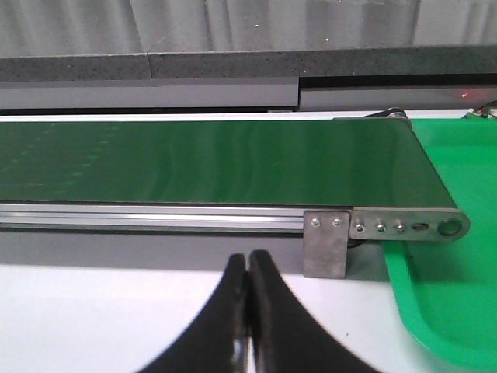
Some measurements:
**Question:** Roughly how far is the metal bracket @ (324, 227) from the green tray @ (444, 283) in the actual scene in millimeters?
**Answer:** Looks like 106mm.

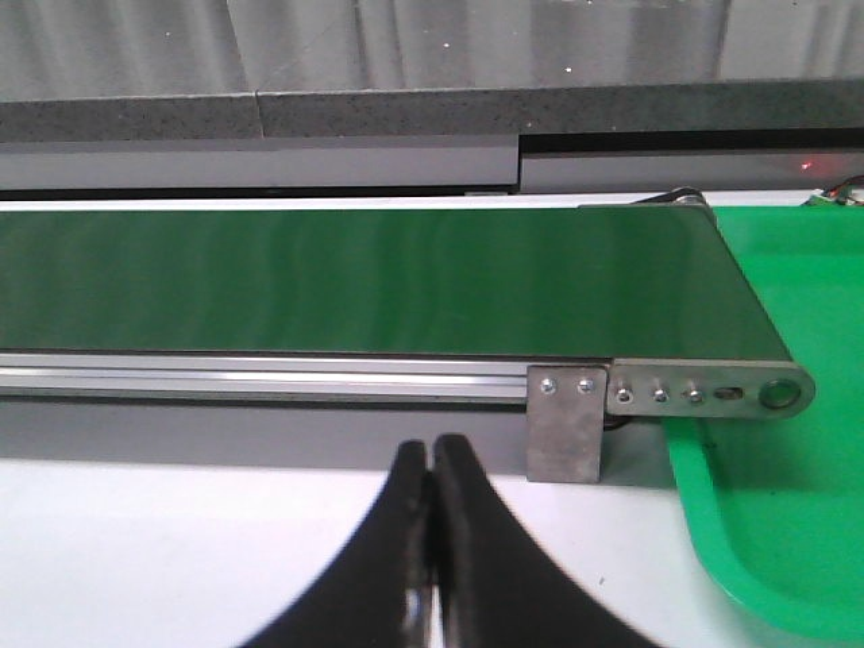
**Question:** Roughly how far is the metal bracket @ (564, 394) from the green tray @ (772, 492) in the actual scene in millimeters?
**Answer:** Looks like 106mm.

